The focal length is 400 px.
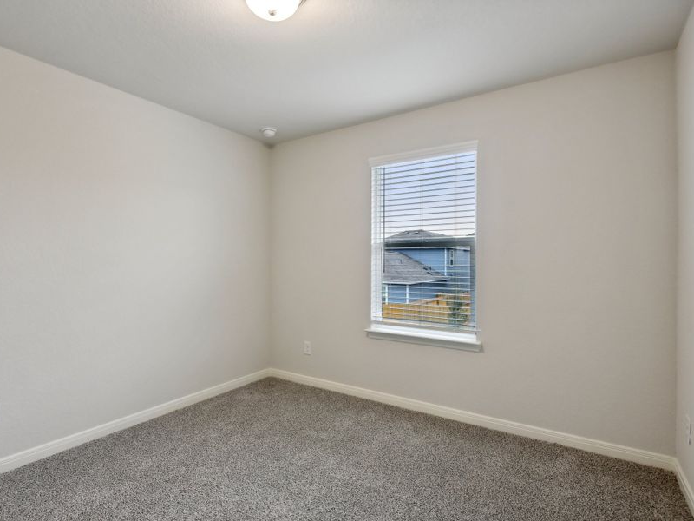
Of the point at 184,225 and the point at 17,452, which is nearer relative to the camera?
the point at 17,452

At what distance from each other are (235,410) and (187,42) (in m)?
2.53

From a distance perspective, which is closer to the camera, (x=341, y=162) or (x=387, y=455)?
(x=387, y=455)

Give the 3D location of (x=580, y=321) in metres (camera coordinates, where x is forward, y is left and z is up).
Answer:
(2.48, -1.43, -0.37)

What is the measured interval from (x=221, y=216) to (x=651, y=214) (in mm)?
3064

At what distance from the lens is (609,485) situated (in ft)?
6.87

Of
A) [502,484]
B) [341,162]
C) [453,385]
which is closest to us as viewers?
[502,484]

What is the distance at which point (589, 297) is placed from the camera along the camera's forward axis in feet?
8.06

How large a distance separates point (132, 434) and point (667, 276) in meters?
3.41

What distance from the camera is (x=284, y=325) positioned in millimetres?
3912

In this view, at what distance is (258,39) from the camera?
210 centimetres

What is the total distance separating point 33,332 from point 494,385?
2933mm

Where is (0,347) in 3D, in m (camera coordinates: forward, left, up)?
(2.15, 1.92, -0.48)

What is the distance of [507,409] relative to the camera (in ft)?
8.98

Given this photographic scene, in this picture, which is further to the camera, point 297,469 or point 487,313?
point 487,313

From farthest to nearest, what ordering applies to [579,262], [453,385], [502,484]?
[453,385] > [579,262] > [502,484]

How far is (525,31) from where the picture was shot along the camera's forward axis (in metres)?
2.06

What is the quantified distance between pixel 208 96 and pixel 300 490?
258 centimetres

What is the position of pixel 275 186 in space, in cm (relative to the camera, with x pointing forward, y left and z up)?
(395, 72, 74)

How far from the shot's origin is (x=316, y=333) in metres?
3.69

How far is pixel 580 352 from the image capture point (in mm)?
2482

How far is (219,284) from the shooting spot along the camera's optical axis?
347cm

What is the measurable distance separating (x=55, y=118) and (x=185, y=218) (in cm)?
107
